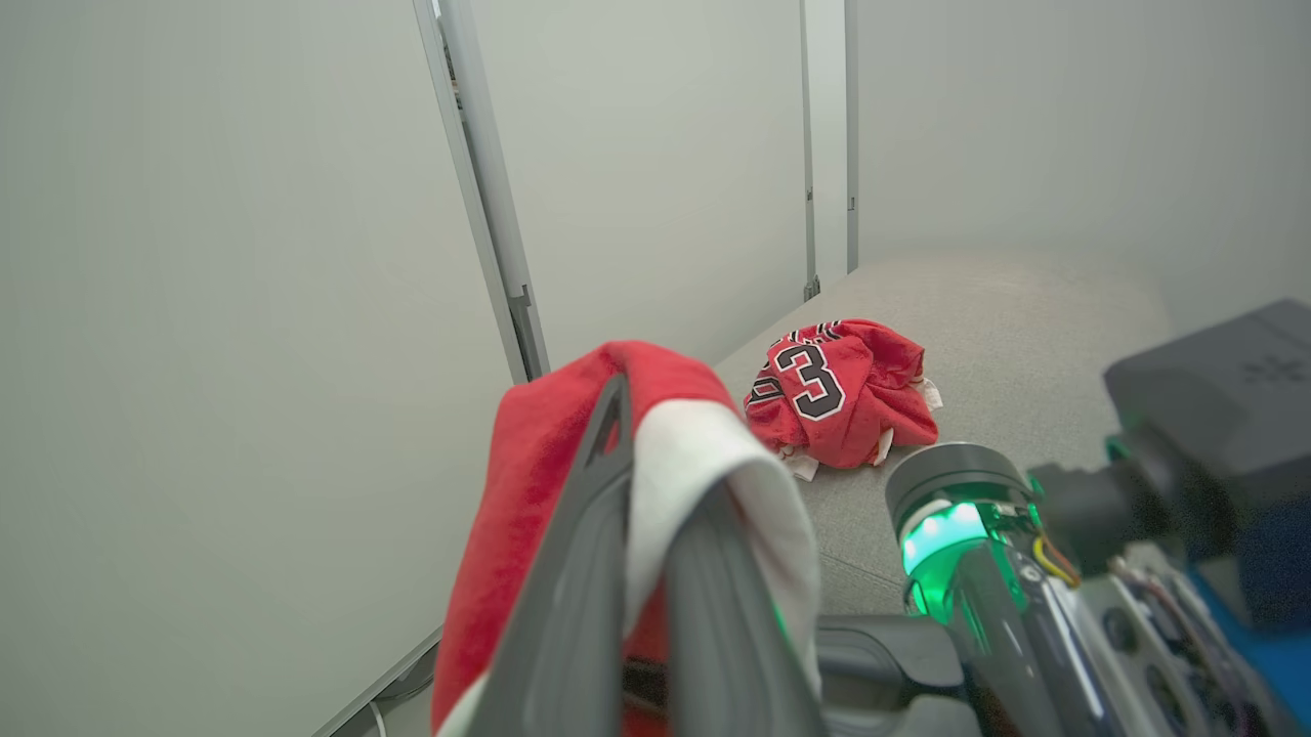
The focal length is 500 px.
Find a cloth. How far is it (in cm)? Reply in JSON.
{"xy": [840, 402], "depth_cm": 42.8}
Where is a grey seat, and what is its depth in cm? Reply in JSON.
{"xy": [1021, 320], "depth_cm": 69.2}
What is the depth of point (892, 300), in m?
0.835
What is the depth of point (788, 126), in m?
1.332
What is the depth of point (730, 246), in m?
1.204
